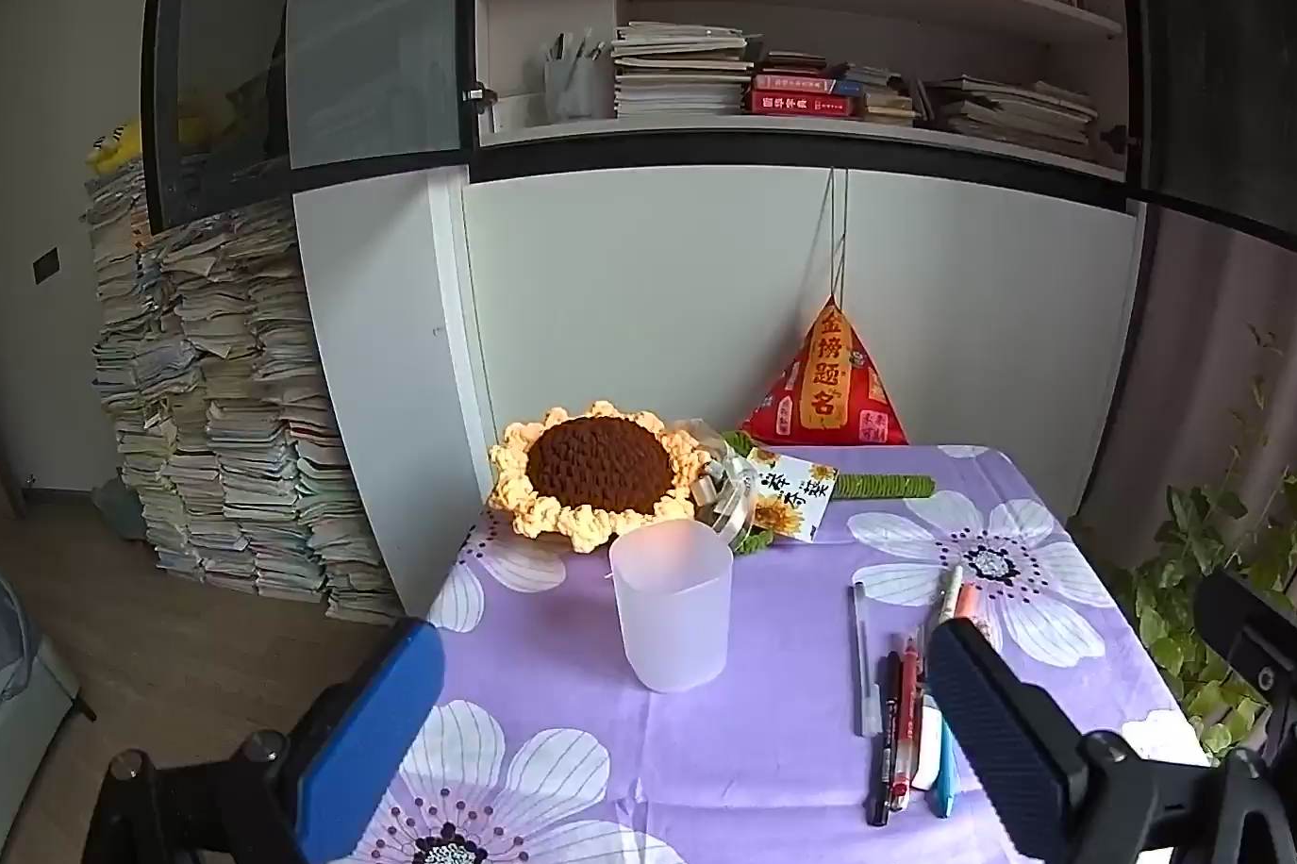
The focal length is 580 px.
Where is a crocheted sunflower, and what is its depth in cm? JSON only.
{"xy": [587, 477], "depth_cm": 48.6}
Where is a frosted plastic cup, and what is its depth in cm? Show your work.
Pixel: (671, 572)
Edges: (618, 615), (730, 596)
Size in pixels = √((730 - 618)² + (615 - 596)²) = 114 px
Physical size ≈ 7.0 cm
Depth = focal length · physical size / size in pixels = 580 · 7.0 / 114 = 35.6 cm
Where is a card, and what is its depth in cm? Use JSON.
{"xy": [791, 486], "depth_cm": 53.8}
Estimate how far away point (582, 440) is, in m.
0.510
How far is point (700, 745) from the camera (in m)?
0.332
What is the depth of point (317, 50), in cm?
52.6
